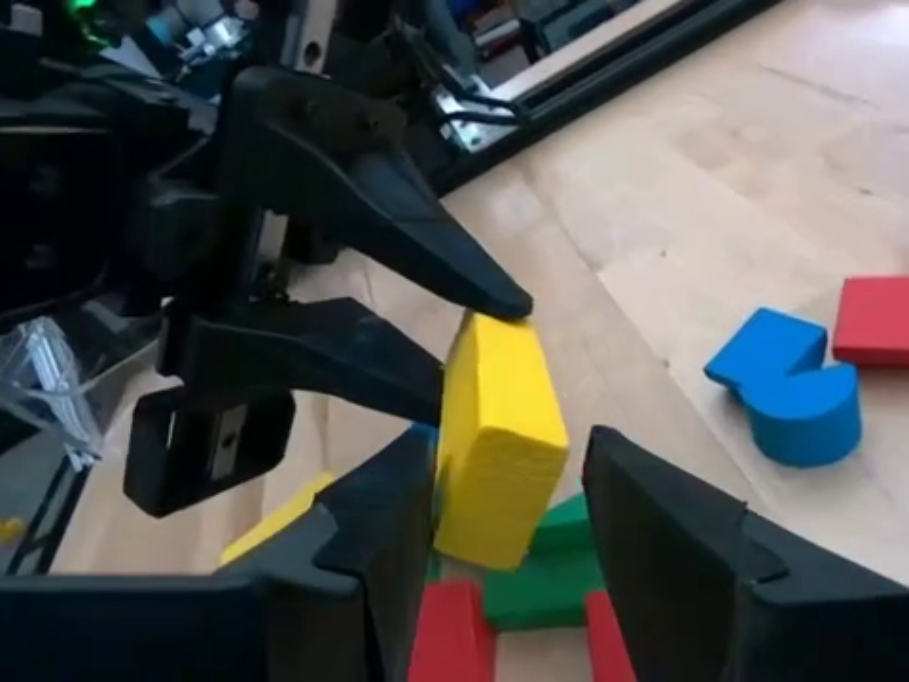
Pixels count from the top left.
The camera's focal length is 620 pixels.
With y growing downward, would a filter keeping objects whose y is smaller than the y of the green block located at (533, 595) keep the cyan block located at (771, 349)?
Yes.
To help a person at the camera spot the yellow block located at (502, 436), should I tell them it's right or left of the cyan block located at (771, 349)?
Left.
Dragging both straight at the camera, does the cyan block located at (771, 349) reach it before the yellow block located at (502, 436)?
No.
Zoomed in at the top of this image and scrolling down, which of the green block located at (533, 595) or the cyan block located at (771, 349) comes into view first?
The cyan block.
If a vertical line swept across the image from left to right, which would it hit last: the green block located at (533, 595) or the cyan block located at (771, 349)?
The cyan block.
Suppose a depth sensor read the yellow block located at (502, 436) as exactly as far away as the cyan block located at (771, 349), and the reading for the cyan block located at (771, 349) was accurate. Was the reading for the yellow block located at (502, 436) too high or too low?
Too high.
